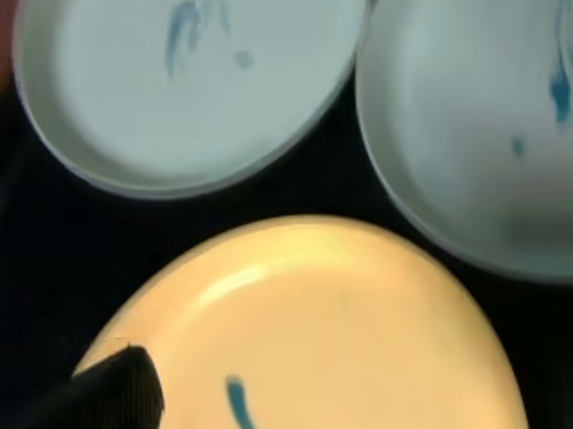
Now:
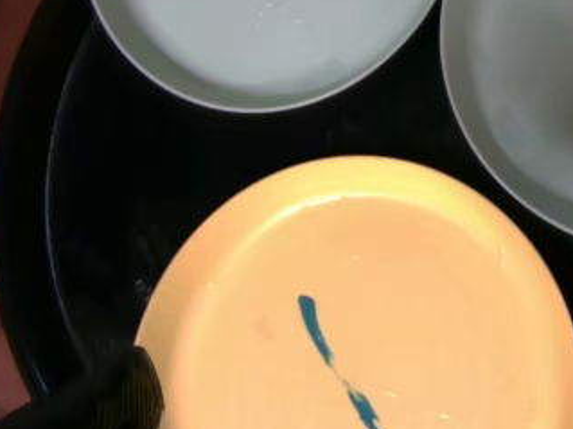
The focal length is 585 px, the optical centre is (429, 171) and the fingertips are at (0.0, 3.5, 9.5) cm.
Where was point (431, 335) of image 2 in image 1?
[368, 407]
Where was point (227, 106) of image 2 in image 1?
[153, 190]
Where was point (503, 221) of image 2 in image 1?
[434, 272]
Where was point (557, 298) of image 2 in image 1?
[497, 349]
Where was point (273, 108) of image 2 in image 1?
[202, 191]
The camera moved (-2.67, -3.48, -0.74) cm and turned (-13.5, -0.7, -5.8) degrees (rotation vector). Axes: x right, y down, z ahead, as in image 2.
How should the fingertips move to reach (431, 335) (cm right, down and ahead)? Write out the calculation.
Same point in image 1: (368, 407)
Lens distortion: small
Corrected for the turn = (368, 407) rotated by (13.5, 0.7, 5.8) degrees = (363, 252)
Parallax in y = 252 − 335 = -83 px
Pixels from centre = 252 − 171 = 81 px
Depth = (focal length × move down − pixels from centre × move ahead) ÷ parallax = (585 × (-3.48) − 81 × (-0.74)) ÷ (-83) = (-2035.8 − (-59.94)) ÷ (-83) = -1975.86 ÷ (-83) = 23.8 cm
Right of the camera = (x − centre x) × depth ÷ focal length = (431 − 429) × 23.8 ÷ 585 = 0.1 cm
Down from the camera = (y − centre y) × depth ÷ focal length = (335 − 171) × 23.8 ÷ 585 = 6.7 cm
From the fingertips = (right, down, depth) − fingertips = (0.1, 6.7, 23.8) − (0.0, 3.5, 9.5) = (0.1, 3.2, 14.3) cm
If I closed now, would that point be between the fingertips? no
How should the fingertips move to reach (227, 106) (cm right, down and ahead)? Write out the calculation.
Same point in image 1: (153, 190)
Lens distortion: small
Corrected for the turn = (153, 190) rotated by (13.5, 0.7, 5.8) degrees = (161, 22)
Parallax in y = 22 − 106 = -84 px
Pixels from centre = 22 − 171 = -149 px
Depth = (focal length × move down − pixels from centre × move ahead) ÷ parallax = (585 × (-3.48) − (-149) × (-0.74)) ÷ (-84) = (-2035.8 − 110.26) ÷ (-84) = -2146.06 ÷ (-84) = 25.5 cm
Right of the camera = (x − centre x) × depth ÷ focal length = (227 − 429) × 25.5 ÷ 585 = -8.8 cm
Down from the camera = (y − centre y) × depth ÷ focal length = (106 − 171) × 25.5 ÷ 585 = -2.8 cm
From the fingertips = (right, down, depth) − fingertips = (-8.8, -2.8, 25.5) − (0.0, 3.5, 9.5) = (-8.8, -6.3, 16.0) cm
If I closed now, would that point be between the fingertips? no
